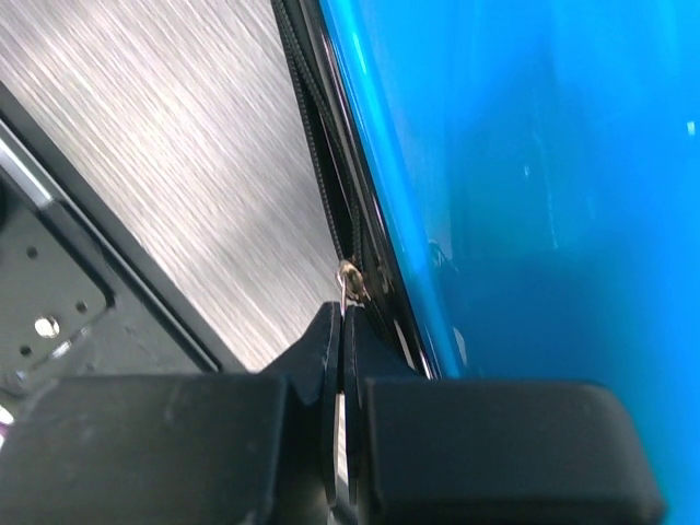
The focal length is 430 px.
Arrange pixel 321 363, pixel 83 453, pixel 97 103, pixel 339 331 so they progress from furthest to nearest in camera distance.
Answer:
1. pixel 97 103
2. pixel 339 331
3. pixel 321 363
4. pixel 83 453

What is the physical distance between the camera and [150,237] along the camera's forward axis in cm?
25.5

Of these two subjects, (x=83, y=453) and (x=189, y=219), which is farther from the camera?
(x=189, y=219)

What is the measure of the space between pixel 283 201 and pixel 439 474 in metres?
0.24

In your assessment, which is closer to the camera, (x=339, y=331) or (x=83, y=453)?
(x=83, y=453)

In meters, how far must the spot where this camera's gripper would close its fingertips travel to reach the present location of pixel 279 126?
0.15

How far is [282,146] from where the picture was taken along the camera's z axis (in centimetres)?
25.9

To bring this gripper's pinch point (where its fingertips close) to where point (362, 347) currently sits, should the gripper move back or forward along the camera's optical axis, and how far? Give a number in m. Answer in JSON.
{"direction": "back", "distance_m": 0.046}

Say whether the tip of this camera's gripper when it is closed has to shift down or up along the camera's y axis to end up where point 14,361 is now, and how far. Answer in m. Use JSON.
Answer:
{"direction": "down", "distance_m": 0.040}

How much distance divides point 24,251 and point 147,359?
9.2cm

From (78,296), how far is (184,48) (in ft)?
0.52

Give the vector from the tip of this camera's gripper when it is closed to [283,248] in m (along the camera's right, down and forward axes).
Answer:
(-0.039, -0.026, 0.115)

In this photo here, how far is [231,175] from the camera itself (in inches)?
10.11

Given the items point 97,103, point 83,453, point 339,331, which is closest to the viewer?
point 83,453

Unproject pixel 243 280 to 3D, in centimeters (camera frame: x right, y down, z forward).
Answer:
(-6.6, 1.1, 26.3)

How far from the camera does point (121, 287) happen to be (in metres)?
0.25

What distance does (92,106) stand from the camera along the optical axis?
0.804ft

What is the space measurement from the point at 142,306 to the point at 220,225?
6.8 cm

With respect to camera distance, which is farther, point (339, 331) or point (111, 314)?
point (111, 314)

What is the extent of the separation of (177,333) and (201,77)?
0.15 metres

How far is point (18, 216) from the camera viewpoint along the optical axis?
23.9 cm

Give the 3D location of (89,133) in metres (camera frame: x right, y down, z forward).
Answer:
(-0.152, -0.074, 0.246)

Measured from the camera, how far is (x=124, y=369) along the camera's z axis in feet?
0.84

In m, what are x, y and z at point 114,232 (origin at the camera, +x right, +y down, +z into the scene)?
(-0.141, -0.018, 0.253)

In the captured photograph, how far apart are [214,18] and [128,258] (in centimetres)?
15.1

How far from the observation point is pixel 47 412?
0.03 meters

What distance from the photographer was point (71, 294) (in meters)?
0.25
